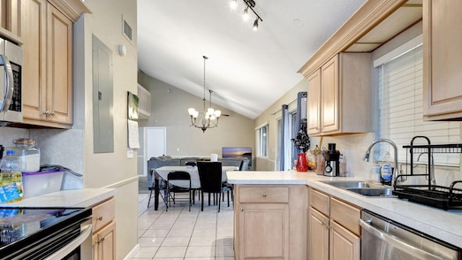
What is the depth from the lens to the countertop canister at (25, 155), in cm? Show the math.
Edge pixels: (26, 138), (26, 172)
Actual span across the view ≈ 21.6 cm
Span in pixels = 172 - 138 = 34 px
Focal length ≈ 260 px
Distance from the camera = focal length · actual span / span in pixels = 260 · 21.6 / 34 = 165.2 cm
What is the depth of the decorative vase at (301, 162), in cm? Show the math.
Edge pixels: (302, 152), (302, 172)
Actual span across the view ≈ 23.2 cm
Span in pixels = 172 - 152 = 20 px
Distance from the camera = focal length · actual span / span in pixels = 260 · 23.2 / 20 = 301.6 cm
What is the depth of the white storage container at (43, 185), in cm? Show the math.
Edge pixels: (22, 185), (63, 180)
Actual span across the view ≈ 26.3 cm
Span in pixels = √((63 - 22)² + (185 - 180)²) = 41 px
Distance from the camera = focal length · actual span / span in pixels = 260 · 26.3 / 41 = 166.8 cm
